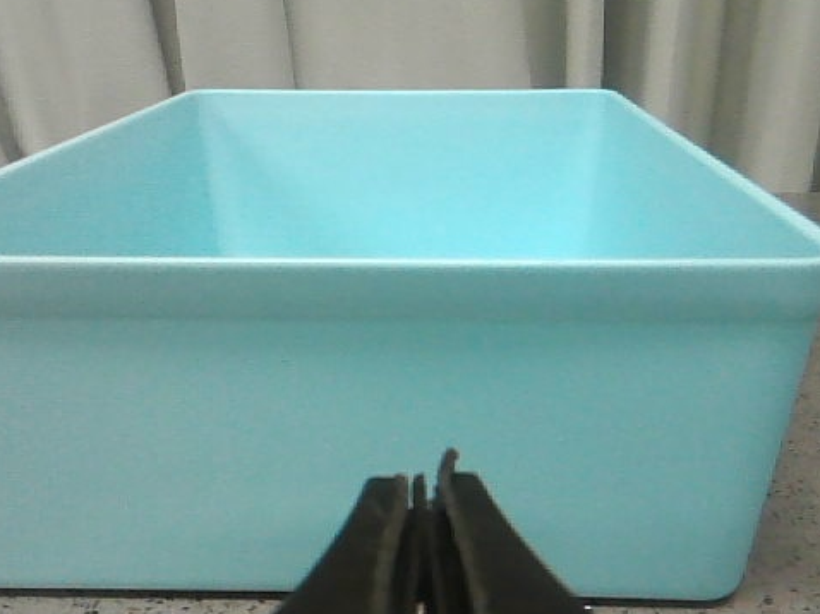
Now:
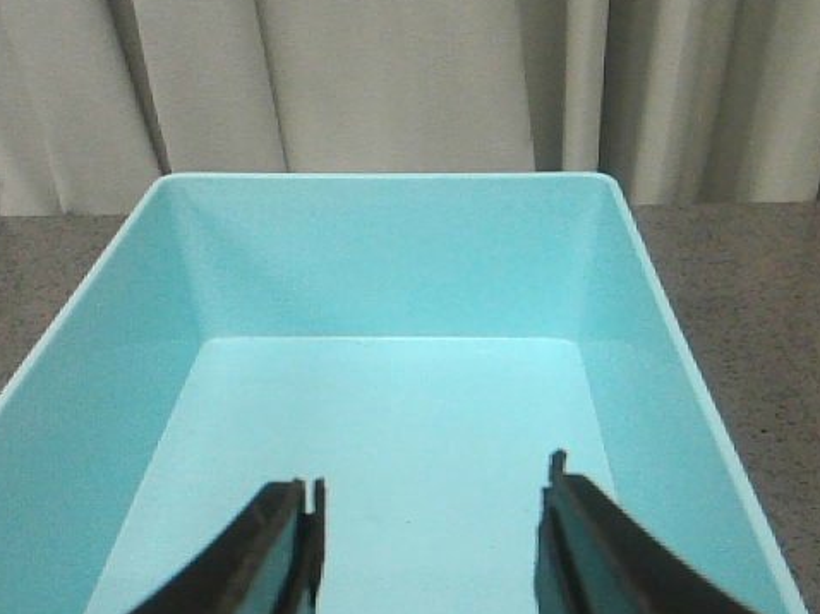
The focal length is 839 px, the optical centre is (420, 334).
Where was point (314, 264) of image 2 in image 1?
[331, 181]
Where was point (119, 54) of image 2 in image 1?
[153, 28]
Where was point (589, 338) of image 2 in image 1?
[595, 247]
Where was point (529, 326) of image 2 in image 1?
[536, 249]
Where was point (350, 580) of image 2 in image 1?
hidden
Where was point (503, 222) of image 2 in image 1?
[512, 136]
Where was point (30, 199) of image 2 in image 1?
hidden
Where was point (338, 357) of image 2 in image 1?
hidden
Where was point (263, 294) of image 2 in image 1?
[280, 212]
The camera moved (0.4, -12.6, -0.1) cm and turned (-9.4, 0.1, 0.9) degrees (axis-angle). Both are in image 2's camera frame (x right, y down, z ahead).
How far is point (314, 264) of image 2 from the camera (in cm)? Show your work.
In image 1: (331, 181)
Lens distortion: small
Corrected for the turn = (331, 181) rotated by (9.4, -0.1, -0.9) degrees = (322, 35)
Parallax in y = 35 − 264 = -229 px
Pixels from centre = 35 − 334 = -299 px
Depth = (focal length × move down − pixels from centre × move ahead) / parallax = (839 × (-12.6) − (-299) × (-0.1)) / (-229) = (-10571.4 − 29.9) / (-229) = -10601.3 / (-229) = 46.3 cm
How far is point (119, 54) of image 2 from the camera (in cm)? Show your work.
In image 1: (153, 28)
Lens distortion: small
Corrected for the turn = (153, 28) rotated by (9.4, -0.1, -0.9) degrees = (124, -135)
Parallax in y = -135 − 54 = -189 px
Pixels from centre = -135 − 334 = -469 px
Depth = (focal length × move down − pixels from centre × move ahead) / parallax = (839 × (-12.6) − (-469) × (-0.1)) / (-189) = (-10571.4 − 46.9) / (-189) = -10618.3 / (-189) = 56.2 cm
